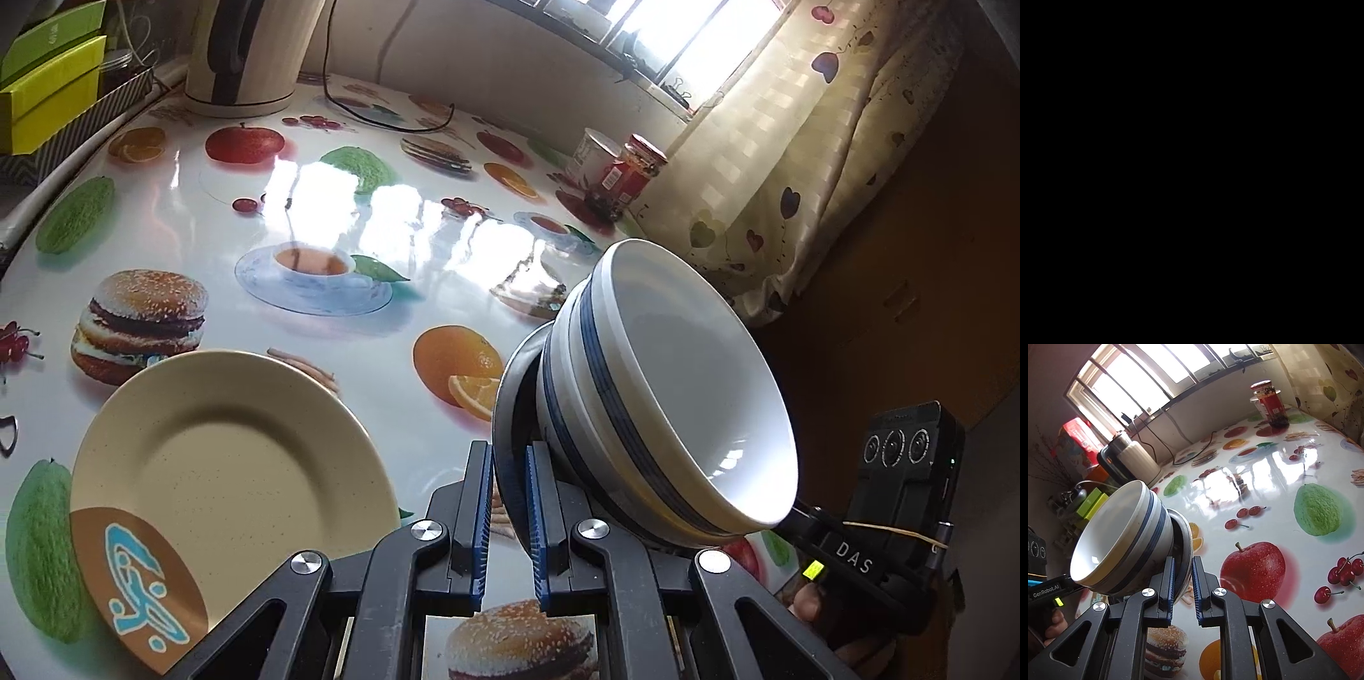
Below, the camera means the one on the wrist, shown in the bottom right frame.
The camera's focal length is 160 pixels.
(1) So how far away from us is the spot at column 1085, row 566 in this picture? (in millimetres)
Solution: 125 mm
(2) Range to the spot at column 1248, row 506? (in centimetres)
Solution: 24.6 cm
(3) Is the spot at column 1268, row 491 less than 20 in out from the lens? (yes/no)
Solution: yes
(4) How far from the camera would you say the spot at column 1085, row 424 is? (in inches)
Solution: 23.8 in
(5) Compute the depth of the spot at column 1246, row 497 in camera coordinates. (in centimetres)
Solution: 26.1 cm
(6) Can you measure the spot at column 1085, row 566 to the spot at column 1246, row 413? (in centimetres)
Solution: 70.2 cm
